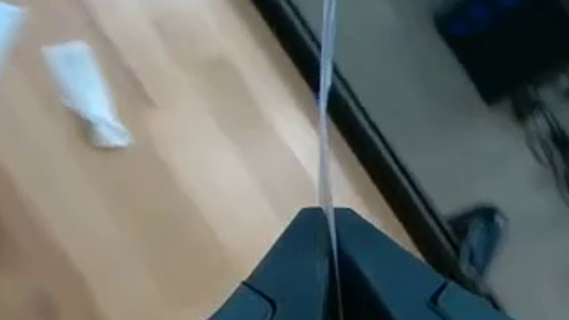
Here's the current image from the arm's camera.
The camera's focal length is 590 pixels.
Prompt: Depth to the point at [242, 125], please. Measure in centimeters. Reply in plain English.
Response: In this image, the depth of the point at [242, 125] is roughly 35.3 centimeters.

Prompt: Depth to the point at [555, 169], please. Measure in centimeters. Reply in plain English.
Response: In this image, the depth of the point at [555, 169] is roughly 270.5 centimeters.

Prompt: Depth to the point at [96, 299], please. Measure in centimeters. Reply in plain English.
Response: In this image, the depth of the point at [96, 299] is roughly 25.1 centimeters.

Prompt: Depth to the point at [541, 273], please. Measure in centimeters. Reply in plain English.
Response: In this image, the depth of the point at [541, 273] is roughly 222.7 centimeters.

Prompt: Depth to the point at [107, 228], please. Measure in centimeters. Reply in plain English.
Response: In this image, the depth of the point at [107, 228] is roughly 26.8 centimeters.

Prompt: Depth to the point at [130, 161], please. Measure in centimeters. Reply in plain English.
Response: In this image, the depth of the point at [130, 161] is roughly 29.1 centimeters.

